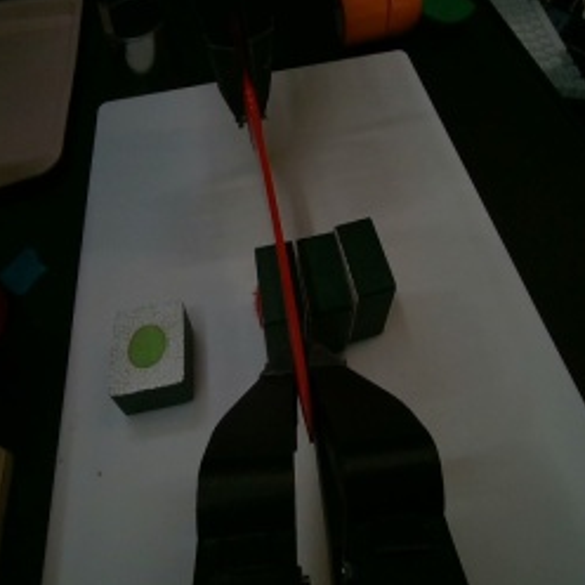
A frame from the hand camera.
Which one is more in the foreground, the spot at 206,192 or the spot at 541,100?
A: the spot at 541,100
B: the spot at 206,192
B: the spot at 206,192
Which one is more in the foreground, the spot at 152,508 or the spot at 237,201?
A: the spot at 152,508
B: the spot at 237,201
A: the spot at 152,508
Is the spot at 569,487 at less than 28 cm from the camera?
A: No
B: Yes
B: Yes
